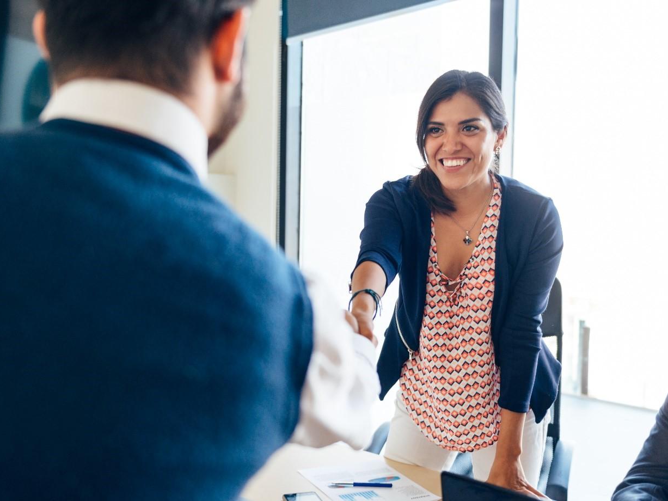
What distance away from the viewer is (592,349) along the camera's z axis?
301cm

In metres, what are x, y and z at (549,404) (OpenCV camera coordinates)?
(0.58, 0.42, 1.72)

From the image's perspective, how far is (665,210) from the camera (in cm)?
267

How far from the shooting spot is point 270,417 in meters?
0.52

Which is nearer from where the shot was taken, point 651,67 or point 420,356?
point 420,356

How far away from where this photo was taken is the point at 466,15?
3.04 metres

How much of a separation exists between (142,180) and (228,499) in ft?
0.87

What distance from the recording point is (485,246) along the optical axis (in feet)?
5.60

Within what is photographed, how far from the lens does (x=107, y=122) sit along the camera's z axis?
0.51m

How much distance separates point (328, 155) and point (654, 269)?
6.02ft

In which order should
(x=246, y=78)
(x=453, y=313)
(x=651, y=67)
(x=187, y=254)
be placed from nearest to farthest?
(x=187, y=254), (x=246, y=78), (x=453, y=313), (x=651, y=67)

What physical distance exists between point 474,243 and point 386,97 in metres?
1.89

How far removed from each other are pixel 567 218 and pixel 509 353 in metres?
1.44

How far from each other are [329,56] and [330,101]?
266mm

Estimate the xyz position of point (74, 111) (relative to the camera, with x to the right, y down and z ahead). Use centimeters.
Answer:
(-21, -11, 52)

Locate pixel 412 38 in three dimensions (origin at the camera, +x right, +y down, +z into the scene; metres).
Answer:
(0.41, -1.10, 3.30)

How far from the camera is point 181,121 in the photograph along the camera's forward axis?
536mm

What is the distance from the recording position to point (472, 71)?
174 cm

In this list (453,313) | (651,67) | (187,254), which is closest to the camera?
(187,254)

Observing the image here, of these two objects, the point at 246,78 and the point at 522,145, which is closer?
the point at 246,78

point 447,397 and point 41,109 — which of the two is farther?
point 41,109

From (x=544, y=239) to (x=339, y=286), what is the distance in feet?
7.09

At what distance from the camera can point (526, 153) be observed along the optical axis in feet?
9.66
